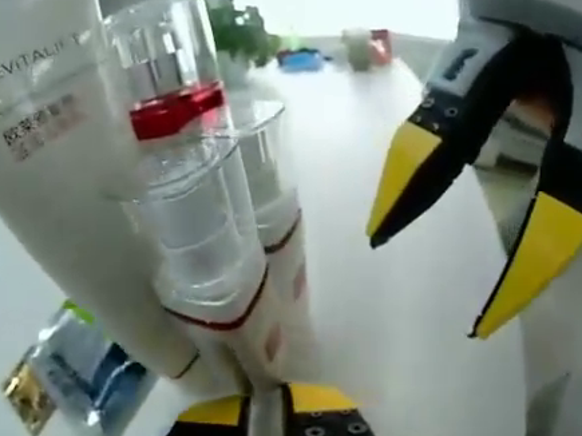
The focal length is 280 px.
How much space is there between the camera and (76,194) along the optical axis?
0.057 metres

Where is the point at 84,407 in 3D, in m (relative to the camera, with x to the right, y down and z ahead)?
(-0.122, 0.111, 0.108)

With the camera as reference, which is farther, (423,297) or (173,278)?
(423,297)

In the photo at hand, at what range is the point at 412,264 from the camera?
7.42 inches

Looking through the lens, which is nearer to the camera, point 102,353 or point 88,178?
point 88,178

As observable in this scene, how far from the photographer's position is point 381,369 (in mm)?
130

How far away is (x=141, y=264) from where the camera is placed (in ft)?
0.259

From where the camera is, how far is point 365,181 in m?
0.282

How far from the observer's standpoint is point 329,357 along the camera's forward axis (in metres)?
0.140

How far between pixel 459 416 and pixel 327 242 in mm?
152

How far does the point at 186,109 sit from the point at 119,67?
28 millimetres

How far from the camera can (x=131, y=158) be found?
0.074 m

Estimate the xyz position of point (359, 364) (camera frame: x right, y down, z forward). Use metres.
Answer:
(0.038, 0.076, 0.134)

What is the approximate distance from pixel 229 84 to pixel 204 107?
858 mm

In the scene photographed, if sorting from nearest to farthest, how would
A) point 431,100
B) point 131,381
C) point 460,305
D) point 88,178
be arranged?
point 88,178 → point 431,100 → point 131,381 → point 460,305

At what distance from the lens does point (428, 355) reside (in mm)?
133

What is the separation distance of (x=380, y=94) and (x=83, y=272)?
67.9cm

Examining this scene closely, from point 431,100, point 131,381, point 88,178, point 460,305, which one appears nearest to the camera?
point 88,178

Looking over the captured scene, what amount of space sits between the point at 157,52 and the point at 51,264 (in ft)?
0.245

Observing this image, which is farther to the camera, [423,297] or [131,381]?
[423,297]

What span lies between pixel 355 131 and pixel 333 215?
8.33 inches

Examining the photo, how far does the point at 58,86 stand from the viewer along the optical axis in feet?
0.156

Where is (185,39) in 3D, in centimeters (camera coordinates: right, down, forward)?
(-3.6, -6.7, 8.4)
